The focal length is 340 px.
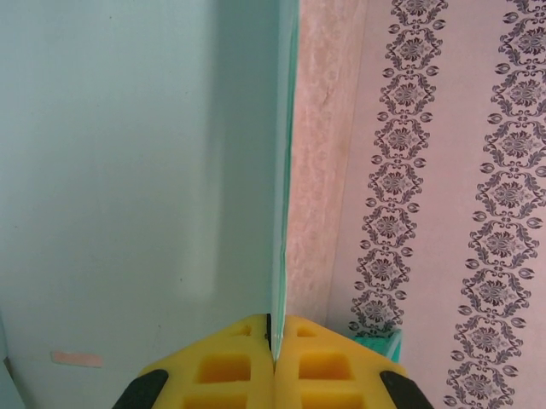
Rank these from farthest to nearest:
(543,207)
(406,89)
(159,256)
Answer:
1. (406,89)
2. (543,207)
3. (159,256)

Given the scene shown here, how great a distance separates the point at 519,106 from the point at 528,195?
0.346 feet

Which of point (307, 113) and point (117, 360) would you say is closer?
point (117, 360)

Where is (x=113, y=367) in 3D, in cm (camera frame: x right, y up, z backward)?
(-7.8, -7.7, -16.1)

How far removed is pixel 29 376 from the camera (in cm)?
13.3

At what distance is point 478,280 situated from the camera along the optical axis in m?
0.41

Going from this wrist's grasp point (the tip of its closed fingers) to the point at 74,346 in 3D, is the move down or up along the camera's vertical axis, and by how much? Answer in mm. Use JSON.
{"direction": "down", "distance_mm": 24}

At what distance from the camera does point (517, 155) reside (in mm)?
390

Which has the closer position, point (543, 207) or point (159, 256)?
point (159, 256)

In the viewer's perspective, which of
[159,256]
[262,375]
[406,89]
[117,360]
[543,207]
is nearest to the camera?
[262,375]

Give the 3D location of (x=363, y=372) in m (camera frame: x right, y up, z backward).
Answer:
(0.017, -0.031, -0.062)

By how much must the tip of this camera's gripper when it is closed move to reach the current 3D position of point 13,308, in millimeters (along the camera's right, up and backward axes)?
(-97, -2, -30)

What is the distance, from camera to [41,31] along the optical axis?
0.12 m

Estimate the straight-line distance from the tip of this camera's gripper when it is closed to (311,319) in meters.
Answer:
0.36

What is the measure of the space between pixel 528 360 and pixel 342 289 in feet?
0.75

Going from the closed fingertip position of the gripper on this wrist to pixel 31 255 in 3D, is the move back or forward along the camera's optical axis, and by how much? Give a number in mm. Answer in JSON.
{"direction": "forward", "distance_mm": 33}

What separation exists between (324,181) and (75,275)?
0.31 m

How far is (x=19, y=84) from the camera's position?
4.57 inches

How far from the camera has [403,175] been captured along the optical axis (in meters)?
0.45

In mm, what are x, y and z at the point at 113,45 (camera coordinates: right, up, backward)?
(-70, 71, -145)

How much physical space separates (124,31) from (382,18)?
419 mm

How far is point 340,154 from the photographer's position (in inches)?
17.70

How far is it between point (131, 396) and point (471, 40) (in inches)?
19.90

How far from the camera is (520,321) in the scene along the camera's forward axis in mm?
388

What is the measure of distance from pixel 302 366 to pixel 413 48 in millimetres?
479

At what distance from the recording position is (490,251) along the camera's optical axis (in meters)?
0.40

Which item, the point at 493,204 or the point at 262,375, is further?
the point at 493,204
